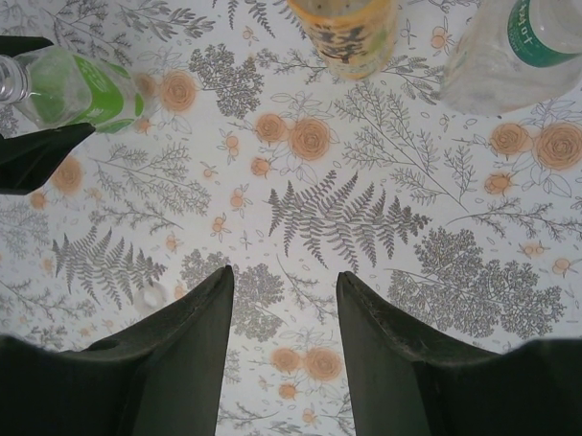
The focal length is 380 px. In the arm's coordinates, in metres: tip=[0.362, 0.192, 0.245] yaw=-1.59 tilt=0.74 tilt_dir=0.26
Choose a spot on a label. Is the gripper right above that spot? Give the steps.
Label: at (526, 45)
Spot straight below the gripper: (345, 210)
Error right in the picture ≈ 0.098 m
Error up in the picture ≈ 0.100 m
Picture right, in the arm's axes = (cos(yaw), sin(yaw)) = (cos(-1.59), sin(-1.59)) = (-0.019, -1.000)
Picture up, in the arm's axes = (-sin(yaw), cos(yaw)) = (1.000, -0.019)
Move = error right × picture right + error up × picture up = 0.098 × (-0.019, -1.000) + 0.100 × (1.000, -0.019) = (0.098, -0.100) m
Goal = tip + move = (0.362, 0.192) + (0.098, -0.100) = (0.460, 0.092) m
Length of the move = √(0.098² + (-0.100)²) = 0.140 m
Lined up (within 0.02 m)? 0.140 ≥ 0.02, so no
